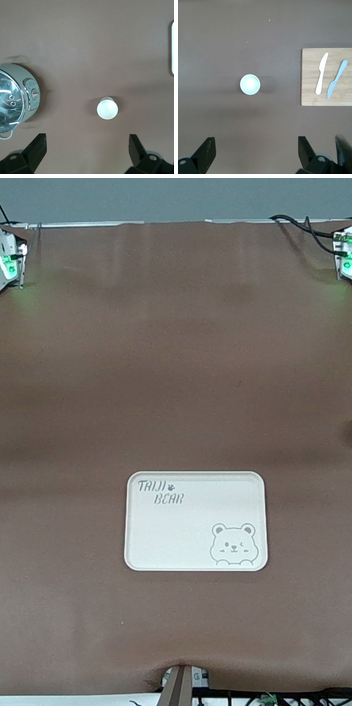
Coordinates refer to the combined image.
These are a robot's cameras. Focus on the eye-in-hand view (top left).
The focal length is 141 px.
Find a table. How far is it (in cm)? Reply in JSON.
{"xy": [88, 43], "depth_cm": 55.5}
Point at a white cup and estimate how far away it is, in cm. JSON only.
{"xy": [107, 108], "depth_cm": 51.3}
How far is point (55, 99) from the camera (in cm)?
61.0
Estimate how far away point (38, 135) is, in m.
0.144
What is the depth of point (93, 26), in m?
0.540
